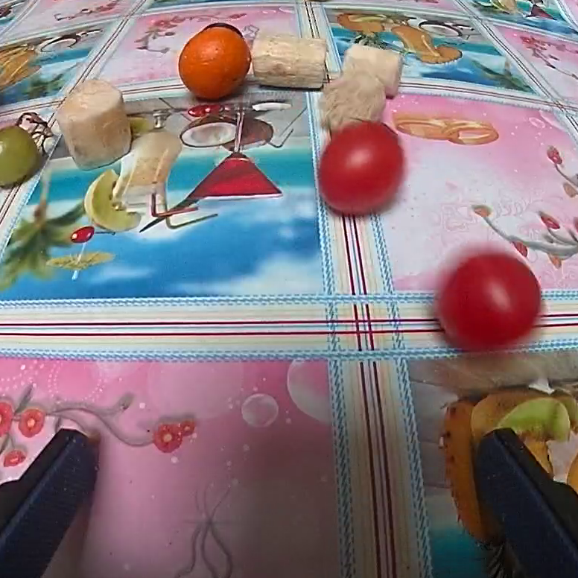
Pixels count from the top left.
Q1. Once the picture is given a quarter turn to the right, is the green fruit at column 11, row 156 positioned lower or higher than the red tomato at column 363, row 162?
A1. Higher

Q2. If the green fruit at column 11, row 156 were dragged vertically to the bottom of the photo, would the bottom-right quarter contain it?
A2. No

